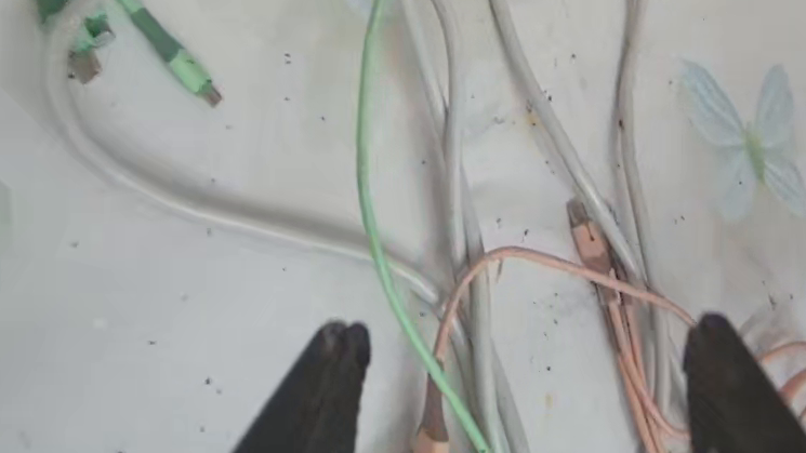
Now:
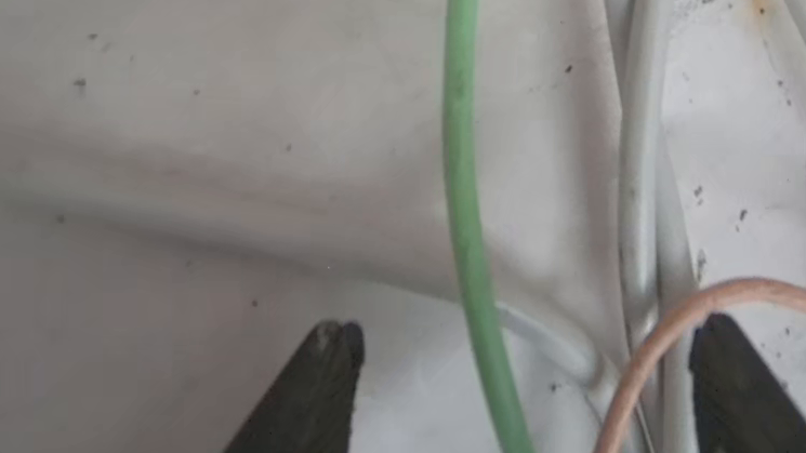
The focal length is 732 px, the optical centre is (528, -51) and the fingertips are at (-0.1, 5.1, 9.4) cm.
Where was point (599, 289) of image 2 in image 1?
[442, 267]
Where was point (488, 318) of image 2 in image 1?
[388, 276]
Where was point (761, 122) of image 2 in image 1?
[536, 183]
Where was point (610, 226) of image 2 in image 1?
[449, 237]
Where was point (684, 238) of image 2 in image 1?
[485, 239]
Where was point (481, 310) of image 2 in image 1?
[384, 273]
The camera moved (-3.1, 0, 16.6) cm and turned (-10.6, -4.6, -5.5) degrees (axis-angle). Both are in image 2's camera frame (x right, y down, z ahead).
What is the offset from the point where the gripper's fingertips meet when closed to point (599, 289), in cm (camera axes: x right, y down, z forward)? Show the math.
In image 1: (442, 267)
Lens distortion: small, but non-square pixels can throw off triangulation
Estimated depth ≈ 13.6 cm
Right of the camera ≈ 1.3 cm
Down from the camera ≈ 5.9 cm
Offset = (right, down, depth) - fingertips = (1.3, 5.9, 13.6) - (-0.1, 5.1, 9.4) = (1.4, 0.8, 4.2) cm
Between the fingers? no
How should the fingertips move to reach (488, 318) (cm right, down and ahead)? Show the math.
In image 1: (388, 276)
Lens distortion: small, but non-square pixels can throw off triangulation
Estimated depth ≈ 10.7 cm
Right of the camera ≈ -0.6 cm
Down from the camera ≈ 5.1 cm
Offset = (right, down, depth) - fingertips = (-0.6, 5.1, 10.7) - (-0.1, 5.1, 9.4) = (-0.5, 0.0, 1.3) cm
Between the fingers? maybe
